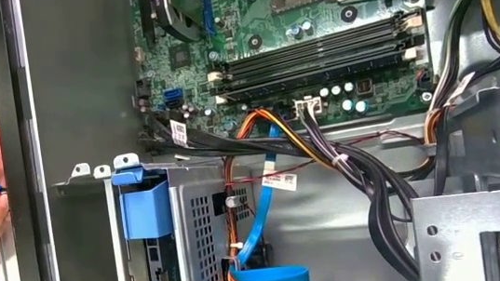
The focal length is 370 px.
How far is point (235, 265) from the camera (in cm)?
25.9
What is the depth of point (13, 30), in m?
0.22
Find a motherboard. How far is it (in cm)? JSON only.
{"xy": [237, 36], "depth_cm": 31.9}
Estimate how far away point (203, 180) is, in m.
0.25
